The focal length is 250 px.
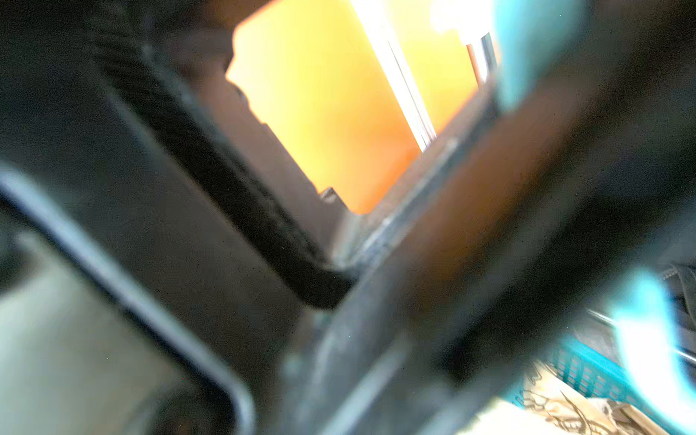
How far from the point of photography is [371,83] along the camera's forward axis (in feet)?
2.186

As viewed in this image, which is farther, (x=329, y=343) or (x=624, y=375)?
(x=624, y=375)

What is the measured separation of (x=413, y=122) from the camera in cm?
77.4

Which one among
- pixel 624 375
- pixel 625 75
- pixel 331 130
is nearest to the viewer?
pixel 625 75

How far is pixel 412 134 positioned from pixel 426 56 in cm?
21.4

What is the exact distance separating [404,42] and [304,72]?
270mm

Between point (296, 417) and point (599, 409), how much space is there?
40.7 cm

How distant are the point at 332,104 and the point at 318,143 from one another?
95 mm

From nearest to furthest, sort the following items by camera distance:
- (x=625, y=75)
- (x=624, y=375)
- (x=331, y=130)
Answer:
(x=625, y=75), (x=624, y=375), (x=331, y=130)

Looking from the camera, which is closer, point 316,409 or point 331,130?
point 316,409

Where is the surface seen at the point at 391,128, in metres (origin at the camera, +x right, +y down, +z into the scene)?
(0.126, -0.244, 0.743)

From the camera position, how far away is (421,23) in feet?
1.874

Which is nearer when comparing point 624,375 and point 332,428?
point 332,428

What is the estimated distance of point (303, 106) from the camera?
0.581 meters

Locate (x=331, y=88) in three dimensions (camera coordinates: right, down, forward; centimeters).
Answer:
(-4.1, -29.4, 60.8)

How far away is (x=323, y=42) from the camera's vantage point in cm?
56.7

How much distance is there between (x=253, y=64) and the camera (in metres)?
0.501

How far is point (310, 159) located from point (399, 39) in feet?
1.173

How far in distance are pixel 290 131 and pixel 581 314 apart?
0.609m

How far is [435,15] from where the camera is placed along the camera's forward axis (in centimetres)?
26.5

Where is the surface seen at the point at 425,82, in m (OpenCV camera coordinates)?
(0.207, -0.341, 0.682)

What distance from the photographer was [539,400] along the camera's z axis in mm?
313

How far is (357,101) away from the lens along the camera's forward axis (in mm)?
656
